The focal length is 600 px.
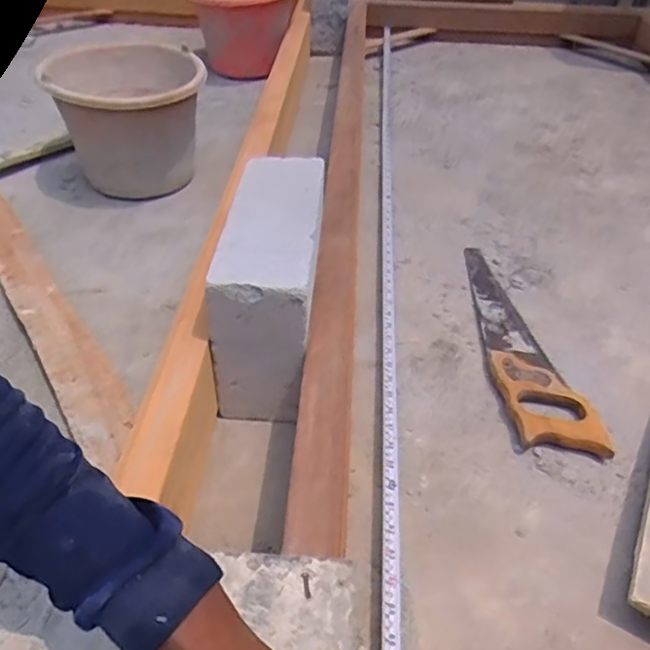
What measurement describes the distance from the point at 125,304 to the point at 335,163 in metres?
0.392

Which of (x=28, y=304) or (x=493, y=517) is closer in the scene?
(x=493, y=517)

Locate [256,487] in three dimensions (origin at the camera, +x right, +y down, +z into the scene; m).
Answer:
(-0.072, 0.170, 0.630)

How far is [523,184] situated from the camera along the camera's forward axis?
1.191 metres

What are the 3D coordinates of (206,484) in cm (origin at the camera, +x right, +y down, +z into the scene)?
(-12.5, 16.8, 63.9)

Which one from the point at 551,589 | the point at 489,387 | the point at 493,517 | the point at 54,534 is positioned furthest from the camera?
the point at 489,387

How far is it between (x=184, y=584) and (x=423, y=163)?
3.549 ft

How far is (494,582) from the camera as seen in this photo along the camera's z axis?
1.882 feet

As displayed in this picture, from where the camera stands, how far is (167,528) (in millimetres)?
311

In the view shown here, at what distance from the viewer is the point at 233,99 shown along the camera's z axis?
59.67 inches

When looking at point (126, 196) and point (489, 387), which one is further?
point (126, 196)

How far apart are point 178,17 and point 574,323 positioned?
147.9 centimetres

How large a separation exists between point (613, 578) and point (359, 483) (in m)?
0.259

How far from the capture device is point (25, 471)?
29.7 cm

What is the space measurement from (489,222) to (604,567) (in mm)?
649

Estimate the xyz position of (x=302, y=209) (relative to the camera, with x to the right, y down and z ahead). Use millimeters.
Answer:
(-26, -129, 678)

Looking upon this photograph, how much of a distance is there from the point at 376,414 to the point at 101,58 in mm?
856

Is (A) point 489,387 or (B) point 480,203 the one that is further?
(B) point 480,203

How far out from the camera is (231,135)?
127.6cm

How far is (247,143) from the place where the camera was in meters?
1.029

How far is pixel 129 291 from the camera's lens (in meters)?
0.880

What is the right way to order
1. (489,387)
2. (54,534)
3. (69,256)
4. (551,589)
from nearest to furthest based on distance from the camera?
(54,534) → (551,589) → (489,387) → (69,256)

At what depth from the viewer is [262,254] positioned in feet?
2.014
